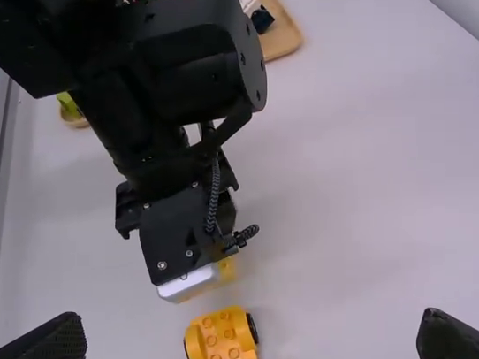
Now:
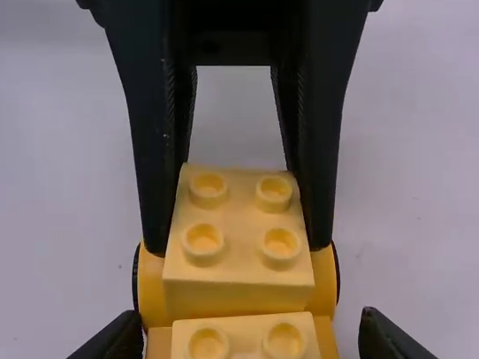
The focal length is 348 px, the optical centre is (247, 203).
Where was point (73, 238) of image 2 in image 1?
[154, 335]
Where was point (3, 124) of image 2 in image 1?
[92, 278]
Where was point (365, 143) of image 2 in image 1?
[271, 242]
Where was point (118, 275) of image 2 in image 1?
[178, 347]
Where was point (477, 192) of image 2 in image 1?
[324, 261]
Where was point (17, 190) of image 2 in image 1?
[118, 317]
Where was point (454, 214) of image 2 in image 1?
[312, 277]
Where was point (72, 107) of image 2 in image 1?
[120, 257]
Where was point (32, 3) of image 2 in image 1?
[56, 169]
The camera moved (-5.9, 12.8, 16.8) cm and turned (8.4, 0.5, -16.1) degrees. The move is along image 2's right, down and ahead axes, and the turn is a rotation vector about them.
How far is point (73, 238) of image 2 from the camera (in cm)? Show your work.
Same point in image 1: (154, 335)
Lens distortion: small
Without the rotation = (154, 335) rotated by (-8.4, -0.5, 16.1) degrees = (102, 362)
Shift in y = 362 - 238 = 124 px
Pixels from centre = 362 - 203 = 159 px
Depth = (focal length * move down - pixels from centre * move ahead) / shift = (348 * 12.8 - 159 * 16.8) / 124 = (4454.4 - 2671.2) / 124 = 1783.2 / 124 = 14.4 cm
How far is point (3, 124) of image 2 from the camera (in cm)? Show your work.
Same point in image 1: (92, 278)
Lens distortion: small
Without the rotation = (92, 278) rotated by (-8.4, -0.5, 16.1) degrees = (60, 284)
Shift in y = 284 - 124 = 160 px
Pixels from centre = 284 - 203 = 81 px
Depth = (focal length * move down - pixels from centre * move ahead) / shift = (348 * 12.8 - 81 * 16.8) / 160 = (4454.4 - 1360.8) / 160 = 3093.6 / 160 = 19.3 cm
